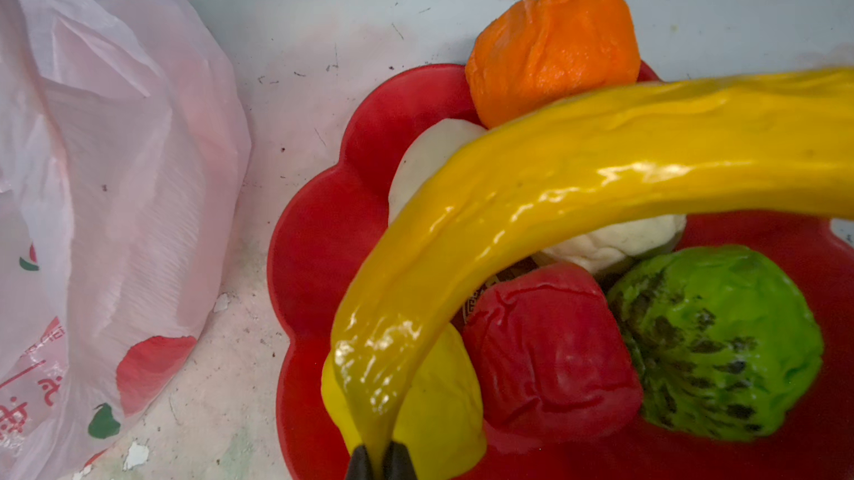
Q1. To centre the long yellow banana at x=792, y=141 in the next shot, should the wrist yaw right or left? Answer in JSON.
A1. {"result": "right"}

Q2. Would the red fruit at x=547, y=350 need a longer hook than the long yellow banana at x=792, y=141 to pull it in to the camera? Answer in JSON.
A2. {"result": "yes"}

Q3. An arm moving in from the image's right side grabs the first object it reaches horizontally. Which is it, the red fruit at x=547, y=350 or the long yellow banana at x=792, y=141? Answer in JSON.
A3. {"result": "the long yellow banana"}

